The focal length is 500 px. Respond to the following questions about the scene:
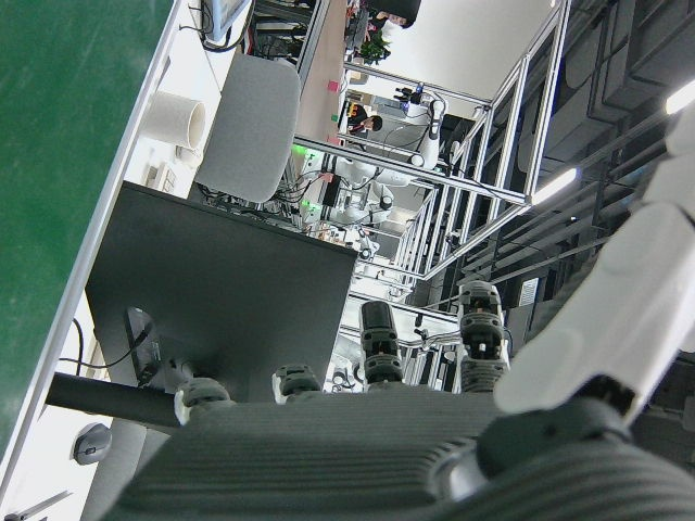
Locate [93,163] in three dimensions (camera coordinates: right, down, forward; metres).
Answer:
(-0.113, -0.045, 0.223)

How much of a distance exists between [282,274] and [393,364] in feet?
0.88

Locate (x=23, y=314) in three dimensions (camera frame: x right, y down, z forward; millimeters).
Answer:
(-131, 20, 202)

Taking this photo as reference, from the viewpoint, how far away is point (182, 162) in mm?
1071

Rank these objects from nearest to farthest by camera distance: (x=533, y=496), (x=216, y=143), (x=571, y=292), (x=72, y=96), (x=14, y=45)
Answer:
(x=533, y=496), (x=571, y=292), (x=14, y=45), (x=72, y=96), (x=216, y=143)

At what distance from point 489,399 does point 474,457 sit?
31 millimetres

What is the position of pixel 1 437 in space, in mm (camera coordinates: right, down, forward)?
(-148, 74, 213)

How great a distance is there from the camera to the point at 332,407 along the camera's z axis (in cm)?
11.7

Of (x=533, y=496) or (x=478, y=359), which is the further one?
(x=478, y=359)

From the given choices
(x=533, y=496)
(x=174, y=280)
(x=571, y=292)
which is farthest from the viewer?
(x=174, y=280)

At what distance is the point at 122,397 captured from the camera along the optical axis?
59.3 cm

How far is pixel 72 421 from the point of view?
87.5 cm

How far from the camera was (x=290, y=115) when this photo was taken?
1.58m

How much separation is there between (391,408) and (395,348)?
16.7 centimetres

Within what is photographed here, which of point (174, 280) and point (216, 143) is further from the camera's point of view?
point (216, 143)

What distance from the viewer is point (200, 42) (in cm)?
100.8

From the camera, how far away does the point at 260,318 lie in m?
0.58

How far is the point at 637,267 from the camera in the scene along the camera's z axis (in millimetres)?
90

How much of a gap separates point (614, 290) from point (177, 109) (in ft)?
2.79

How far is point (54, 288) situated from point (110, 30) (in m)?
0.11

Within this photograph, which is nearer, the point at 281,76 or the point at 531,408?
the point at 531,408

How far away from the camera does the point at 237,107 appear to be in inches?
61.04

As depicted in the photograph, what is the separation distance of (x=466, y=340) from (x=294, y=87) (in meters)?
1.49
